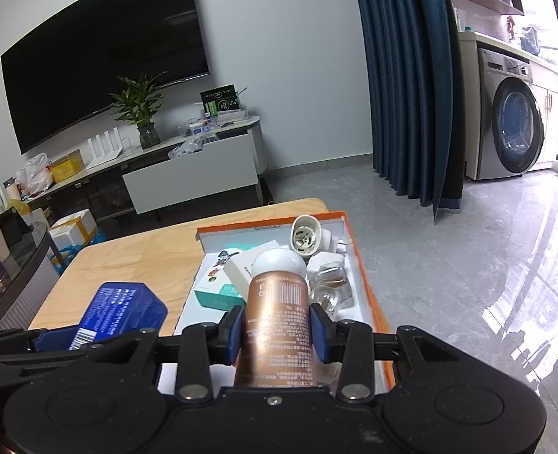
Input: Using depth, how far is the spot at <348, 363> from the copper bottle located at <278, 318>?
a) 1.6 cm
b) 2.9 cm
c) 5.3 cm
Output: c
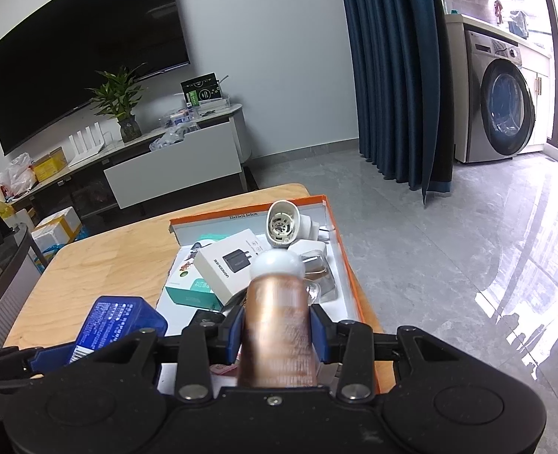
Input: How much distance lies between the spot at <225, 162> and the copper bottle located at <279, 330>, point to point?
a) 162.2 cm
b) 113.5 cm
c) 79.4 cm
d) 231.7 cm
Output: b
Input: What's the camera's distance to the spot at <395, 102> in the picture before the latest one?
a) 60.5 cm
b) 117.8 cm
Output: b
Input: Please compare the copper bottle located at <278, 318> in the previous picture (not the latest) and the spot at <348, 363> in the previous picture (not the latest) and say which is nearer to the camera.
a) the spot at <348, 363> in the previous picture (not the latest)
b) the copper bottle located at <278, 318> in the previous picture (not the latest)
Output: a
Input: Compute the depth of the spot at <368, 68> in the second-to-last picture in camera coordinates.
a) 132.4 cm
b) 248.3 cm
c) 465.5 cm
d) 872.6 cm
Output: a
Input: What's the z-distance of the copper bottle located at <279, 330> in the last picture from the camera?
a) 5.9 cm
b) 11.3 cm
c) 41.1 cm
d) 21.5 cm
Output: b
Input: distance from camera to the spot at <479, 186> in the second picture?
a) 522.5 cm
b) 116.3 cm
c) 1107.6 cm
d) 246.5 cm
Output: b
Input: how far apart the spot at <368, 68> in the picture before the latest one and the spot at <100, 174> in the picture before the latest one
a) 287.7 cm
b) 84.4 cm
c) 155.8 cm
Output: c
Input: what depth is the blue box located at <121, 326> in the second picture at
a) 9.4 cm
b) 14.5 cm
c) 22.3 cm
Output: b
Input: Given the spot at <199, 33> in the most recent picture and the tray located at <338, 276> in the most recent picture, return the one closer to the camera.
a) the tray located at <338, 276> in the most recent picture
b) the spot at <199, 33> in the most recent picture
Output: a
